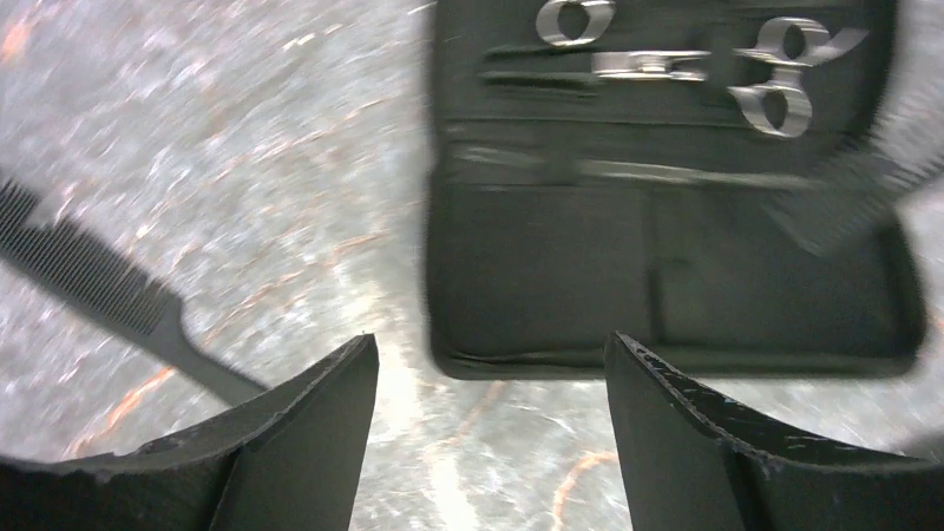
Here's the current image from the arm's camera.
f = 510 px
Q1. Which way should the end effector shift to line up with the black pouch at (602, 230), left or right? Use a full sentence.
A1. The side of the gripper that the black pouch at (602, 230) is on is the right.

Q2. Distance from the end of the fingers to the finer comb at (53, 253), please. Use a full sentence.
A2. The finer comb at (53, 253) sits 23.3 cm from the gripper's fingertips.

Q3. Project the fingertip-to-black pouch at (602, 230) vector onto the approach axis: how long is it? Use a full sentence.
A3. To be level with the black pouch at (602, 230), the gripper must still advance 8.9 cm.

